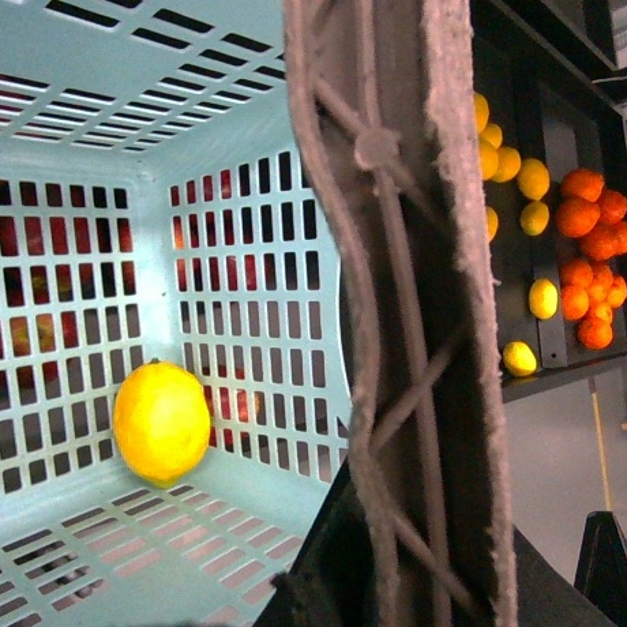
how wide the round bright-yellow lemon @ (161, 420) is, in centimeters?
About 5.9 cm across.
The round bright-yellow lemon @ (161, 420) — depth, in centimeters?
Roughly 27.0 cm.
